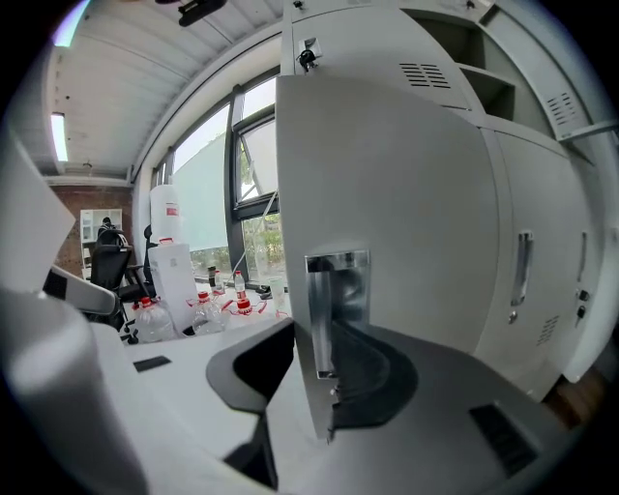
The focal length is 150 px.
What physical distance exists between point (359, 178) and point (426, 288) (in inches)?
3.58

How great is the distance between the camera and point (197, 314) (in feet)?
2.464

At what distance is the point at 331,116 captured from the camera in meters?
0.086

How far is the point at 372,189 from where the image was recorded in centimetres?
8.9

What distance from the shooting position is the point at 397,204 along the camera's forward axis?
0.287ft

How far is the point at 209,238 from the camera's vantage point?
1380 millimetres

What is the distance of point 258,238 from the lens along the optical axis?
3.762 feet

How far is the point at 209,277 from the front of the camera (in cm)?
103.8

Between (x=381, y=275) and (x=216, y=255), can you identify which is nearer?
(x=381, y=275)

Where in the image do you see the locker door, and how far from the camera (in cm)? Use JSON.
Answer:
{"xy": [387, 193], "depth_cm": 8.8}

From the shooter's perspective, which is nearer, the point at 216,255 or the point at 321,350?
the point at 321,350

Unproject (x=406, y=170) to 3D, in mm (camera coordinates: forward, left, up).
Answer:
(85, -66, 55)

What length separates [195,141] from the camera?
139.8 centimetres

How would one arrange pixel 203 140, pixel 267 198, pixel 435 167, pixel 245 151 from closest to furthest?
1. pixel 435 167
2. pixel 267 198
3. pixel 245 151
4. pixel 203 140

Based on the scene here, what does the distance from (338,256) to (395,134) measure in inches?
3.95

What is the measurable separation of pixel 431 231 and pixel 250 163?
4.649ft

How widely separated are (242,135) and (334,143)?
158.2 cm

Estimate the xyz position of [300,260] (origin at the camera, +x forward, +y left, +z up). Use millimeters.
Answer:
(94, 8, -8)
